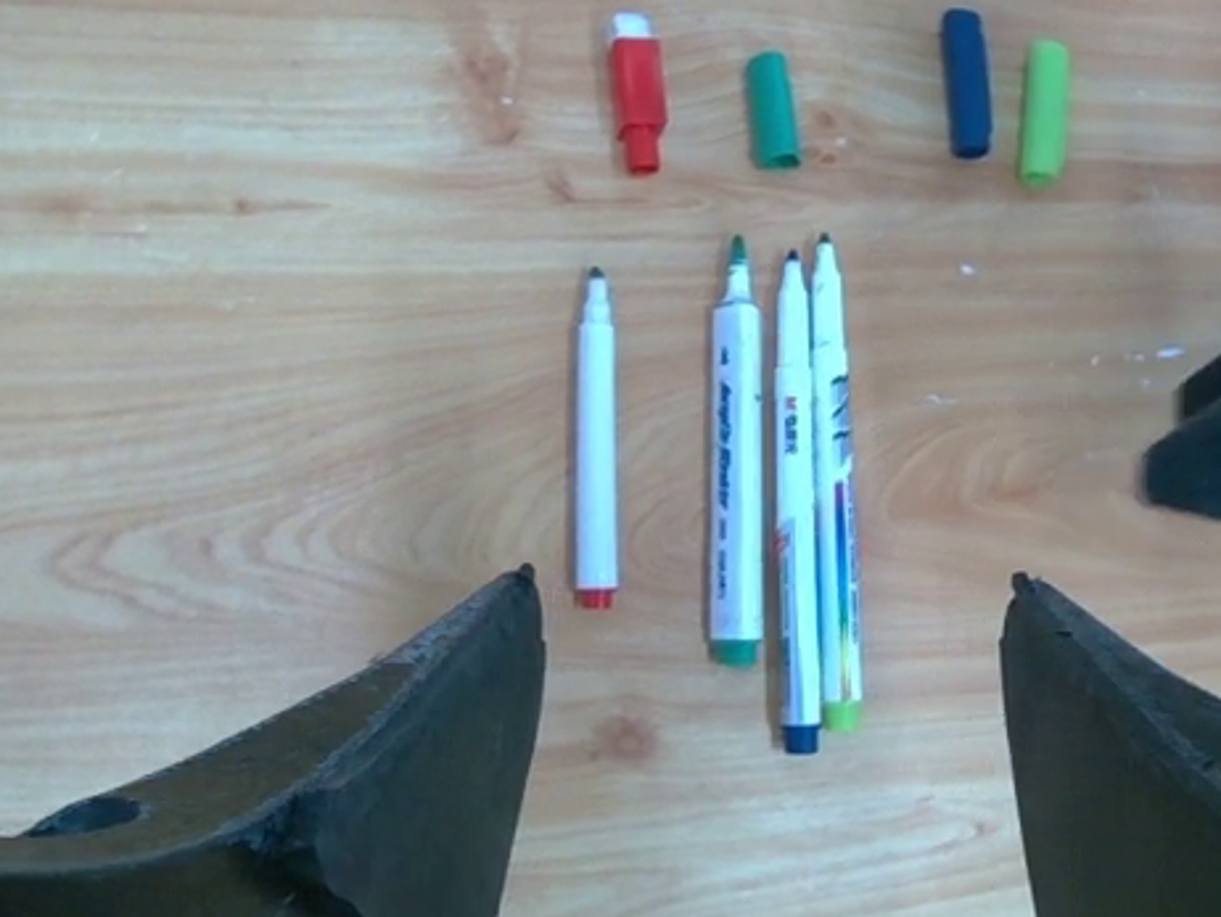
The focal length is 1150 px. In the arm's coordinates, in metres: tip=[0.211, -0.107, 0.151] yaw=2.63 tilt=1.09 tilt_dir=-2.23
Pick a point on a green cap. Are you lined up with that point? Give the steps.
Green cap: pixel (775, 133)
Where the gripper would land if lowered straight down: (610, 634)
Error right in the image ≈ 0.037 m
Error up in the image ≈ 0.133 m
Image right, in the arm's axes = (cos(yaw), sin(yaw)) = (cos(2.63), sin(2.63)) = (-0.872, 0.490)
Image up, in the arm's axes = (-sin(yaw), cos(yaw)) = (-0.490, -0.872)
Move = error right · image right + error up · image up = 0.037 · (-0.872, 0.490) + 0.133 · (-0.490, -0.872) = (-0.097, -0.098) m
New position = tip + move = (0.211, -0.107) + (-0.097, -0.098) = (0.114, -0.205) m
Distance to move = √((-0.097)² + (-0.098)²) = 0.138 m
Lined up (within 0.02 m)? 0.138 ≥ 0.02, so no
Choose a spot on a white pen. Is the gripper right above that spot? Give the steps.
White pen: pixel (736, 326)
Where the gripper would land if lowered straight down: (610, 634)
Error right in the image ≈ 0.028 m
Error up in the image ≈ 0.079 m
Image right, in the arm's axes = (cos(yaw), sin(yaw)) = (cos(2.63), sin(2.63)) = (-0.872, 0.490)
Image up, in the arm's axes = (-sin(yaw), cos(yaw)) = (-0.490, -0.872)
Move = error right · image right + error up · image up = 0.028 · (-0.872, 0.490) + 0.079 · (-0.490, -0.872) = (-0.063, -0.055) m
New position = tip + move = (0.211, -0.107) + (-0.063, -0.055) = (0.148, -0.162) m
Distance to move = √((-0.063)² + (-0.055)²) = 0.084 m
Lined up (within 0.02 m)? 0.084 ≥ 0.02, so no
